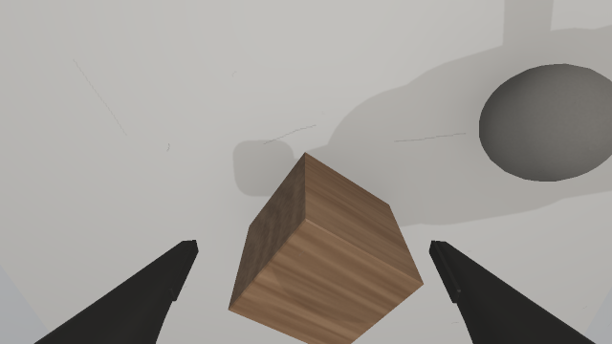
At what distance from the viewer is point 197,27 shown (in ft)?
0.36

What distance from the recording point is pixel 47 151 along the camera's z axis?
5.15 inches

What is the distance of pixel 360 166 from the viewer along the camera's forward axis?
135mm

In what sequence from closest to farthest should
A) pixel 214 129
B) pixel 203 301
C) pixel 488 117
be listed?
pixel 488 117 < pixel 214 129 < pixel 203 301

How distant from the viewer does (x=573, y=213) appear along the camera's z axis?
148 millimetres

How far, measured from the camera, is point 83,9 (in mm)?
106

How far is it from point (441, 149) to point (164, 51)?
4.64 inches

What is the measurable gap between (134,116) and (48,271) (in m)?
0.11

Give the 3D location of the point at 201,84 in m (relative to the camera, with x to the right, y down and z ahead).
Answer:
(-0.041, -0.034, 0.118)

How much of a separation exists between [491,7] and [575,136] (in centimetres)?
5.3

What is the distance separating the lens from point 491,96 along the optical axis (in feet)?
0.35

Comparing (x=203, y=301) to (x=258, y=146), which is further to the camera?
(x=203, y=301)

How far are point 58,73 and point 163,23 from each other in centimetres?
4.7

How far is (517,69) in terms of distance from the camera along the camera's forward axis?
0.12 meters

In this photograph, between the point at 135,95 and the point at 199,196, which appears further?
the point at 199,196

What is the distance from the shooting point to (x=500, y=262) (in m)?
0.16

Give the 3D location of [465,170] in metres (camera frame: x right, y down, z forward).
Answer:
(0.072, -0.001, 0.136)
